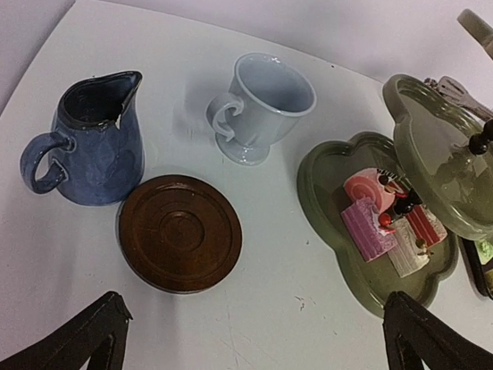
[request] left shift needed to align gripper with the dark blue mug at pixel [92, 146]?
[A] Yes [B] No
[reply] [A]
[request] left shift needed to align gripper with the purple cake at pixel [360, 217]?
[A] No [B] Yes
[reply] [A]
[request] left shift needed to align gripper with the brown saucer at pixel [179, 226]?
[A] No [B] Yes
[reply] [B]
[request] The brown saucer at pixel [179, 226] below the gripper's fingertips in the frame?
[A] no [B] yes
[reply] [A]
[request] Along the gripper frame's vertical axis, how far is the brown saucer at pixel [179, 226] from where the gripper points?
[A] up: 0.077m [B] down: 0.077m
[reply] [B]
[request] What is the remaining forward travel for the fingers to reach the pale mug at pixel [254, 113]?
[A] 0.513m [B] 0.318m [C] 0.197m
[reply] [C]
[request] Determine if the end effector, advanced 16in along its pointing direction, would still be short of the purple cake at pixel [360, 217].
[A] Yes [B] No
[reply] [B]
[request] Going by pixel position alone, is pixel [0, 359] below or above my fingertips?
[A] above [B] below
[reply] [B]
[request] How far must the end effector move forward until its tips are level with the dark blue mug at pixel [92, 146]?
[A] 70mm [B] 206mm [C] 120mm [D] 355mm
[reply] [C]
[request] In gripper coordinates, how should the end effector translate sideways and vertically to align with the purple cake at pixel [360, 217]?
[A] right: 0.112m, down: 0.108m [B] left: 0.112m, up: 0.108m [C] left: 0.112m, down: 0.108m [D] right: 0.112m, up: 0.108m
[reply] [A]
